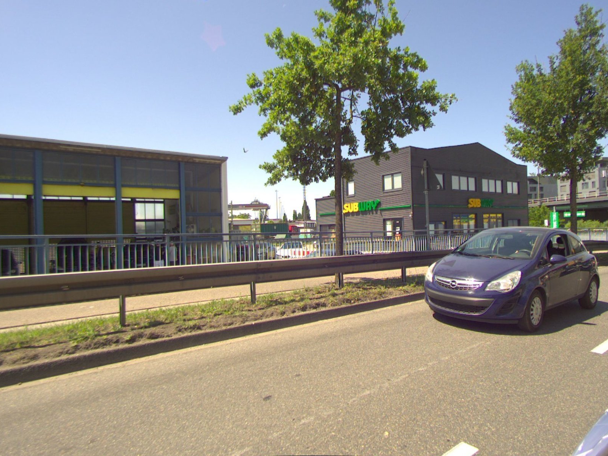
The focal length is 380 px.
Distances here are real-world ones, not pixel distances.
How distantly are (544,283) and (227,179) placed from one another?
1861cm

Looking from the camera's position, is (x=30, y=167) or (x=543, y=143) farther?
(x=30, y=167)

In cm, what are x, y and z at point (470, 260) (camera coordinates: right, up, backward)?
(261, -49, -583)

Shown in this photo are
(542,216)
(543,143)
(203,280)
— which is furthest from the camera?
(542,216)

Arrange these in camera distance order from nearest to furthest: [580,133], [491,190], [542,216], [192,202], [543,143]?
[580,133]
[543,143]
[192,202]
[491,190]
[542,216]

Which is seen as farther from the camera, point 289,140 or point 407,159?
point 407,159

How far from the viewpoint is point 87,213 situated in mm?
26901

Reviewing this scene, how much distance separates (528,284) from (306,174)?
15.5 ft

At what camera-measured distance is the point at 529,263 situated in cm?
542

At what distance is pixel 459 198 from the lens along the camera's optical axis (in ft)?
93.7

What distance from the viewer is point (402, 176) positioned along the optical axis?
85.3 ft

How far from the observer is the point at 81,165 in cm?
1767

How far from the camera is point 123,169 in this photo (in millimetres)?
18750

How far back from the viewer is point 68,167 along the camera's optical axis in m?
17.4

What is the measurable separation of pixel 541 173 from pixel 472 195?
15292 millimetres

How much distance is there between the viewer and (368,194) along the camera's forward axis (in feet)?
93.8

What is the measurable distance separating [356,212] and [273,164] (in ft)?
69.4

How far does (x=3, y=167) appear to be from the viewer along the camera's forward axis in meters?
16.0

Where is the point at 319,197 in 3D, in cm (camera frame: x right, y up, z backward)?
(136, 254, -3312)

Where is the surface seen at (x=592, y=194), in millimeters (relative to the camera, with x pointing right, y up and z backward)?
(57906, 6368, -73751)

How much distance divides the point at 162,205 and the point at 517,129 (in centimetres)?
2488

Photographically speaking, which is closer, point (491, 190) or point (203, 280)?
point (203, 280)

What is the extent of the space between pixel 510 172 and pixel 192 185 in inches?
1099
